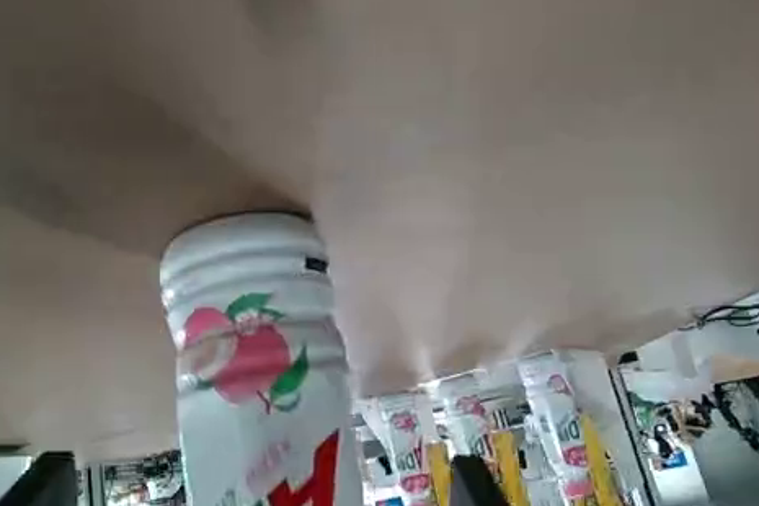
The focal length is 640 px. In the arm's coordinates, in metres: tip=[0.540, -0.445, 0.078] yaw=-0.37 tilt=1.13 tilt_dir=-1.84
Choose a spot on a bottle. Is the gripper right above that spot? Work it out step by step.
Bottle: pixel (266, 459)
Going straight down, the gripper lands at: (213, 159)
Error right in the image ≈ -0.003 m
Error up in the image ≈ -0.043 m
Image right, in the arm's axes = (cos(yaw), sin(yaw)) = (cos(-0.37), sin(-0.37)) = (0.932, -0.362)
Image up, in the arm's axes = (-sin(yaw), cos(yaw)) = (0.362, 0.932)
Move = error right · image right + error up · image up = -0.003 · (0.932, -0.362) + (-0.043) · (0.362, 0.932) = (-0.018, -0.039) m
New position = tip + move = (0.540, -0.445) + (-0.018, -0.039) = (0.522, -0.484) m
Length of the move = √((-0.018)² + (-0.039)²) = 0.043 m
Lined up (within 0.02 m)? 0.043 ≥ 0.02, so no
